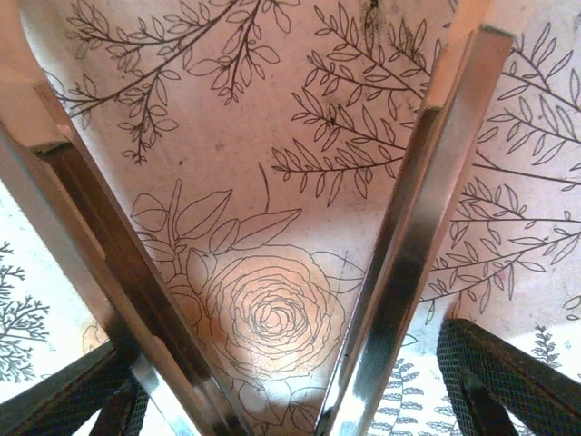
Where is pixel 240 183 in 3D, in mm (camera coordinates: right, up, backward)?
(-12, 9, -84)

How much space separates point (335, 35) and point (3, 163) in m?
0.07

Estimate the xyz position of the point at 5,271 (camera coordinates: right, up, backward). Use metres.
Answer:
(-0.075, -0.013, -0.091)

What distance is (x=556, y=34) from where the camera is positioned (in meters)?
0.07

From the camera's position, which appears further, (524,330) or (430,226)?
(524,330)

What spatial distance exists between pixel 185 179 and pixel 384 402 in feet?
0.27

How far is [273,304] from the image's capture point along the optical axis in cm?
9.3

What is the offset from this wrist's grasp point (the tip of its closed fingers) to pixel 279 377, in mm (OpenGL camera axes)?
(-6, -12, -4)

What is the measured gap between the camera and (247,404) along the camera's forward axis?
0.10m

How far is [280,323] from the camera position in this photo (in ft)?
0.31

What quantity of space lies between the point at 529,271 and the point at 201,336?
8.8 centimetres

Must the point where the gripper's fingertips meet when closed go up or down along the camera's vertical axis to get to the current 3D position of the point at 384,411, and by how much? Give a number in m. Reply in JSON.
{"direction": "down", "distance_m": 0.023}

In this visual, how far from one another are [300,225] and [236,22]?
4.7 cm

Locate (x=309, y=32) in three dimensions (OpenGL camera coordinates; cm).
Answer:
(0.4, 4.0, -7.5)

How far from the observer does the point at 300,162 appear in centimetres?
8.3

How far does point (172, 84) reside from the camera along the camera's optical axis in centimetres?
7.8

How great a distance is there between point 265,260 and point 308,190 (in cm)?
2.1

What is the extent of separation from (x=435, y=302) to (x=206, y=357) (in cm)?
6.3

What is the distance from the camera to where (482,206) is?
85 millimetres

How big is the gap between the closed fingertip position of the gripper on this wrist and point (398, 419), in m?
0.04

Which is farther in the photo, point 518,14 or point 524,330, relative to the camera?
point 524,330

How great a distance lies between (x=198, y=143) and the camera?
0.08 metres

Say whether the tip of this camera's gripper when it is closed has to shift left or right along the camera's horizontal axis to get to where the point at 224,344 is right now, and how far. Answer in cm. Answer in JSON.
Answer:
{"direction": "left", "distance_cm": 2.0}

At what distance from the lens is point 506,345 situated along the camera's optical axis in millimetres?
74
